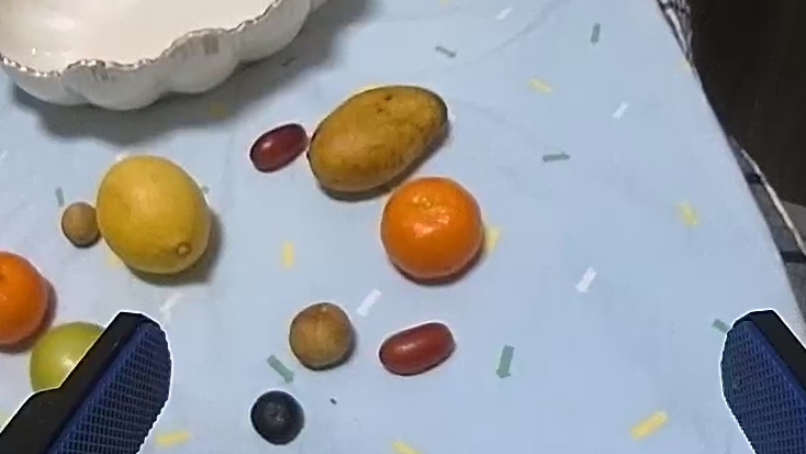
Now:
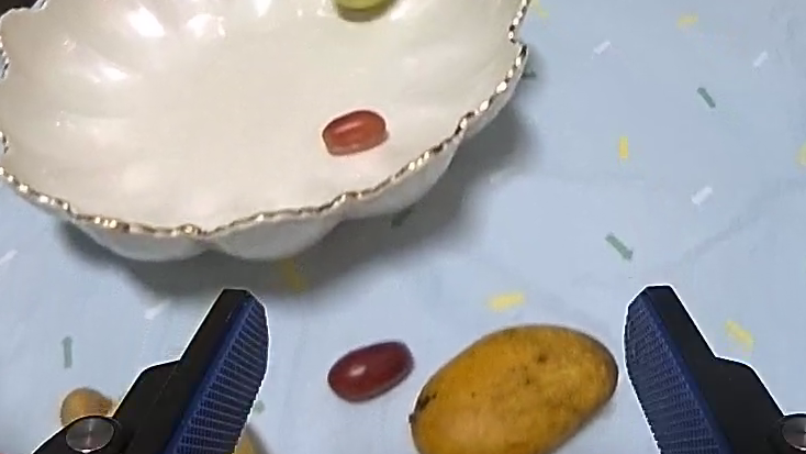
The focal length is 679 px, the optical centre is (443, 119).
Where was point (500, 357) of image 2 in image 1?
[359, 102]
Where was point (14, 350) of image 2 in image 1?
[18, 206]
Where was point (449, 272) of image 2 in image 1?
[326, 84]
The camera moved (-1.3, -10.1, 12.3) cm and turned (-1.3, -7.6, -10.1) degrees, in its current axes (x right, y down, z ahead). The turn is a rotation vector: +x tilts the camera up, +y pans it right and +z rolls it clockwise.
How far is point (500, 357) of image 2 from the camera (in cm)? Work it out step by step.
In image 1: (359, 102)
Lens distortion: too large to triangulate
Depth ≈ 22.1 cm
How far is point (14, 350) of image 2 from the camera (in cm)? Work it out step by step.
In image 1: (18, 206)
Lens distortion: too large to triangulate
Depth ≈ 24.9 cm
